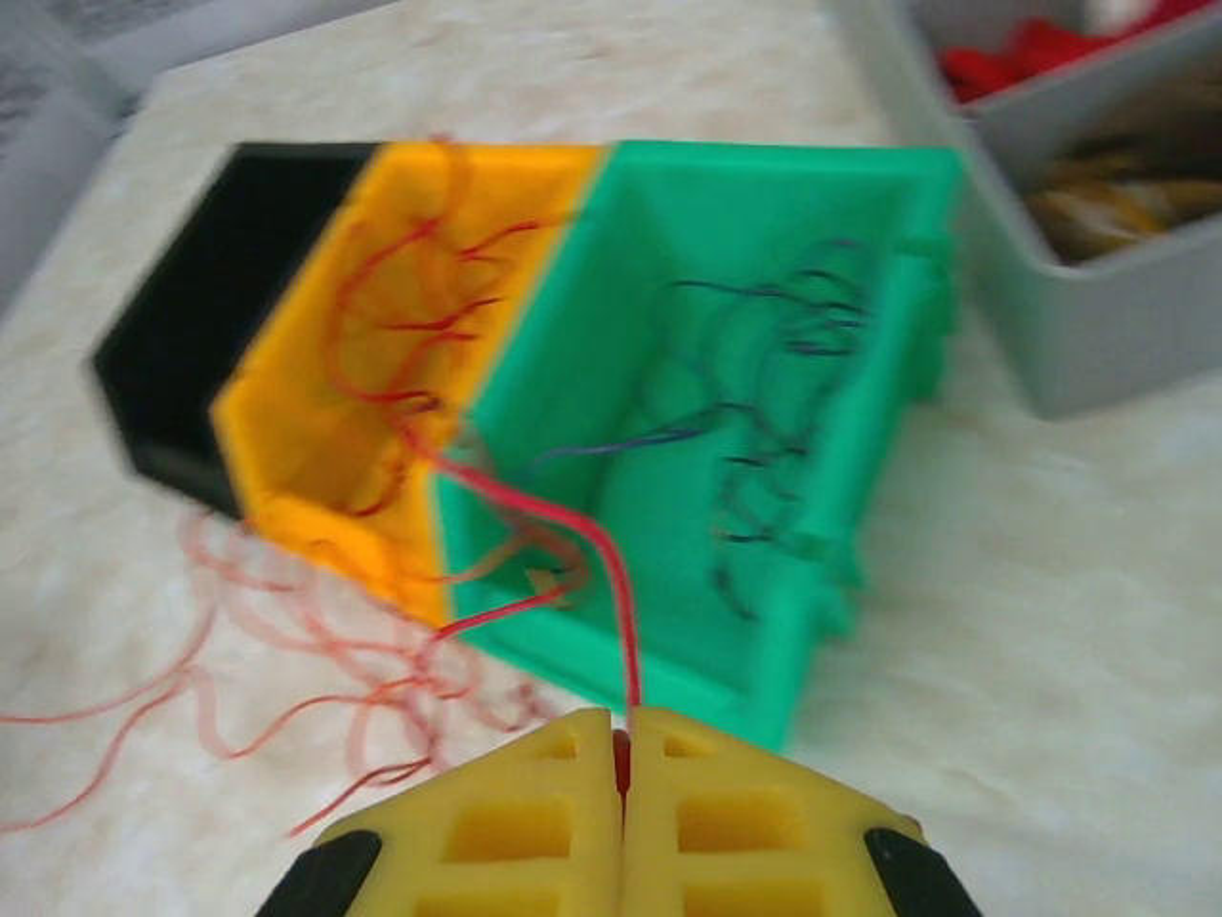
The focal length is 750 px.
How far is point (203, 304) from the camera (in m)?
0.392
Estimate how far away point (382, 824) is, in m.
0.064
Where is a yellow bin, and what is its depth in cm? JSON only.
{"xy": [312, 449], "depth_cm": 32.5}
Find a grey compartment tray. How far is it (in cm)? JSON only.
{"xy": [1100, 333], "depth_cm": 20.0}
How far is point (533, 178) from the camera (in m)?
0.293
